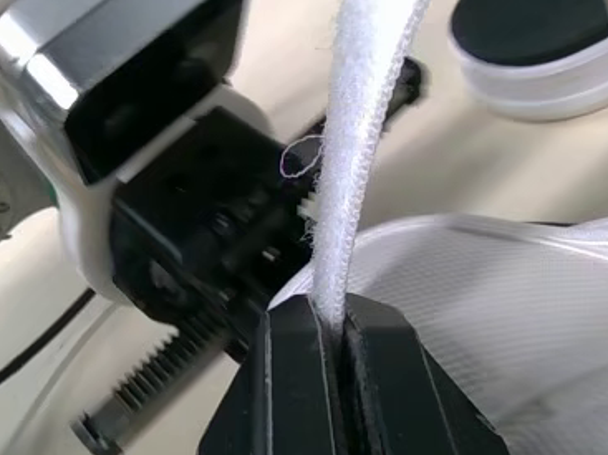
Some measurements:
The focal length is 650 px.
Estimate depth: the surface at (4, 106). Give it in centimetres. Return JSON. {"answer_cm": 11.9}
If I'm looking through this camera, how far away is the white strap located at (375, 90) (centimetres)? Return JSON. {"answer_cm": 7.7}
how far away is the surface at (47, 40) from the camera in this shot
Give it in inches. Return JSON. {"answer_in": 3.9}
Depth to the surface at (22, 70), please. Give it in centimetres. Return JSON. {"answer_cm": 10.3}
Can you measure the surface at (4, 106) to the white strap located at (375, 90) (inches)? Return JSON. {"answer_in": 3.0}
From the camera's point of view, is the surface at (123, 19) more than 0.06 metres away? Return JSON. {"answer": true}
